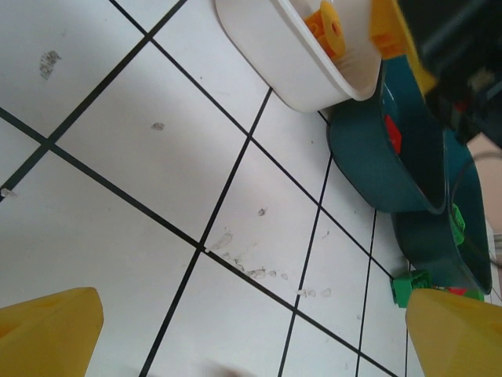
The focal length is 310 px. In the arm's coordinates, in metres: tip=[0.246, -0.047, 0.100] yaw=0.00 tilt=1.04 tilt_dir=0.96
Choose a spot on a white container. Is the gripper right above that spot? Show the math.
White container: pixel (269, 31)
Going straight down, the gripper lands at: (126, 298)
Error right in the picture ≈ 0.065 m
Error up in the picture ≈ 0.187 m
Picture right, in the arm's axes = (cos(yaw), sin(yaw)) = (cos(0.00), sin(0.00)) = (1.000, 0.000)
Picture up, in the arm's axes = (-sin(yaw), cos(yaw)) = (0.000, 1.000)
Move = error right * picture right + error up * picture up = 0.065 * (1.000, 0.000) + 0.187 * (0.000, 1.000) = (0.065, 0.187) m
Goal = tip + move = (0.246, -0.047) + (0.065, 0.187) = (0.311, 0.140) m
Length of the move = sqrt(0.065^2 + 0.187^2) = 0.198 m
Lined up (within 0.02 m)? 0.198 >= 0.02, so no
